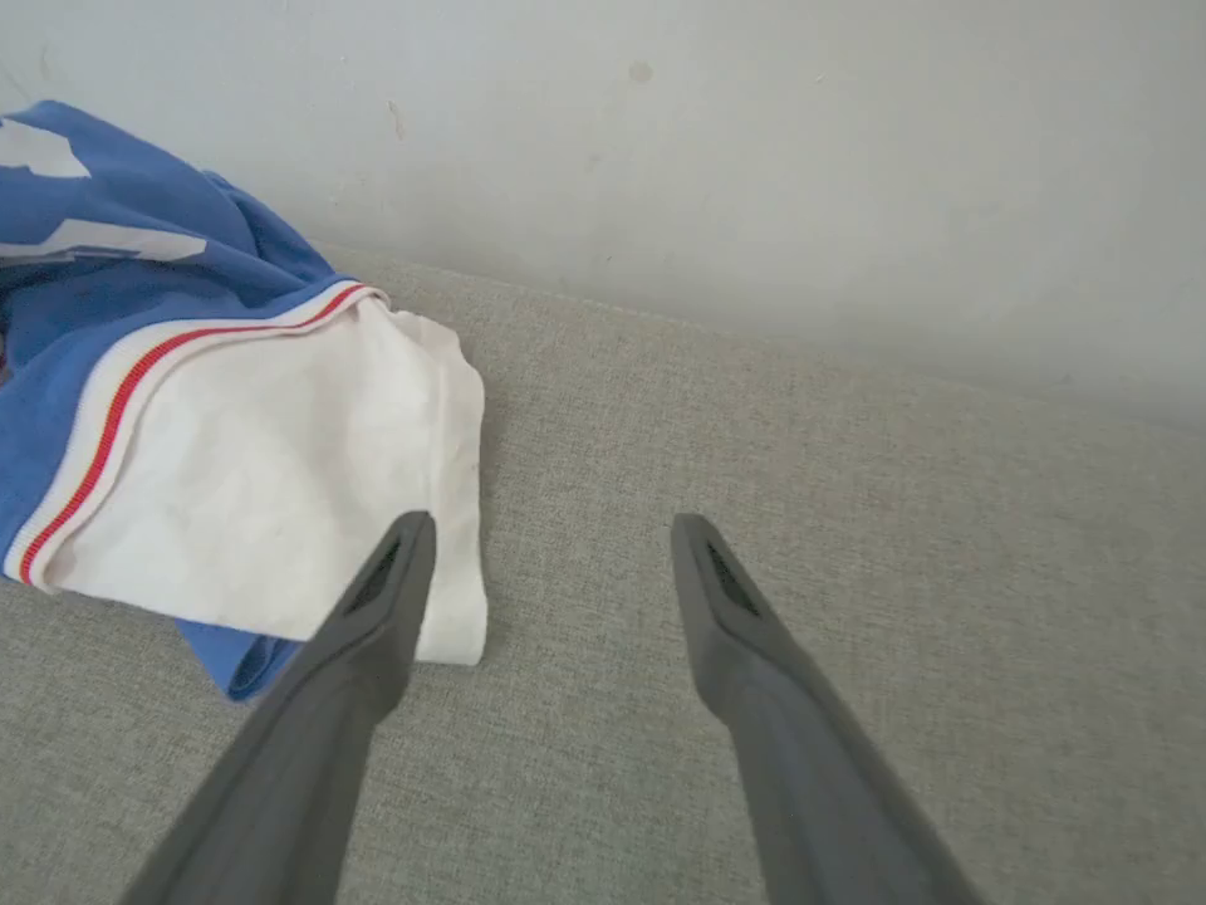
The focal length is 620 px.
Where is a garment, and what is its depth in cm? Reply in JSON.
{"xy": [39, 293], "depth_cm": 18.3}
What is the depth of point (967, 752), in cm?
17.3
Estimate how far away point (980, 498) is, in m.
0.218
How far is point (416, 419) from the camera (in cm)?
19.7
